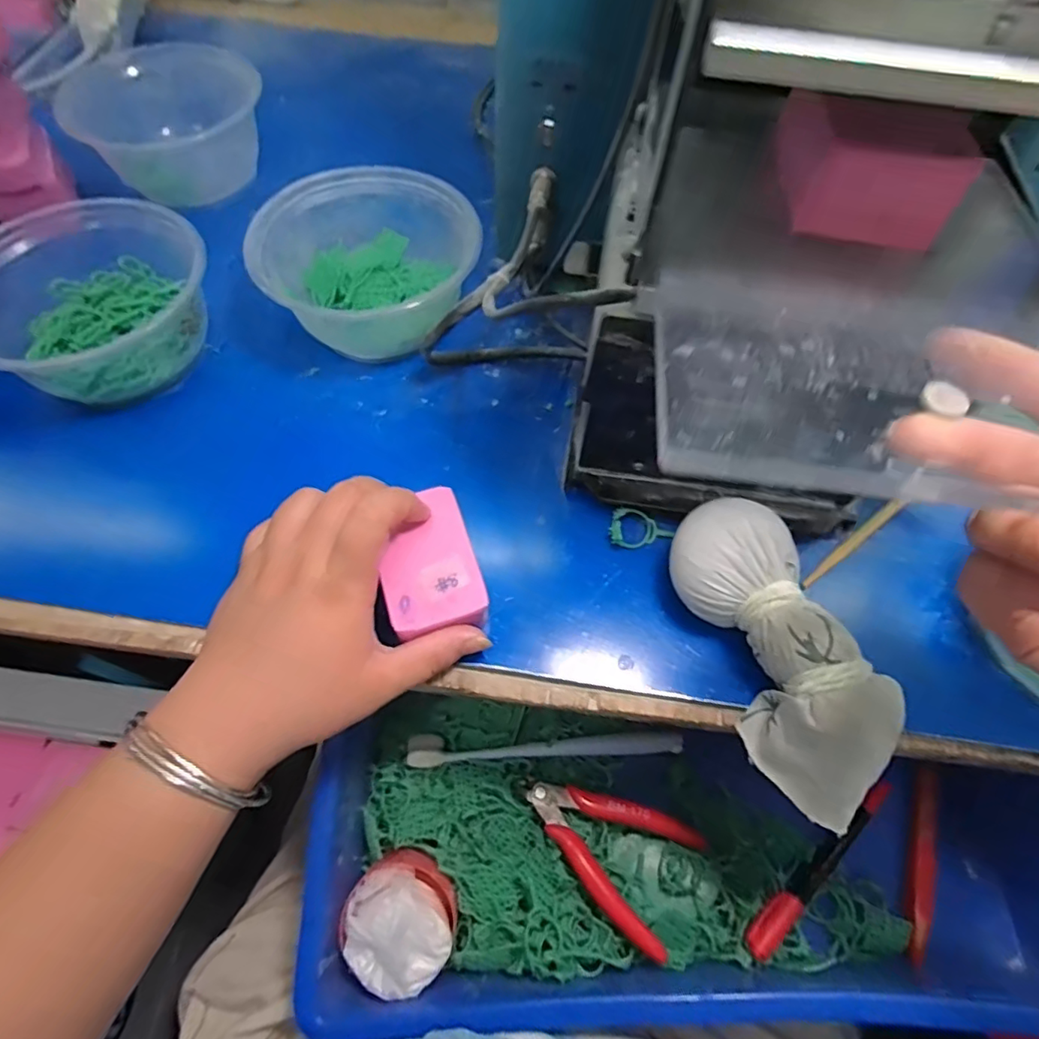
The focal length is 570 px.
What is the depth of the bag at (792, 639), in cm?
25.7
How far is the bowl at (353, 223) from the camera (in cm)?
36.7
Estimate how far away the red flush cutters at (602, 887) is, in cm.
35.7
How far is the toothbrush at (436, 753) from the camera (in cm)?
37.9
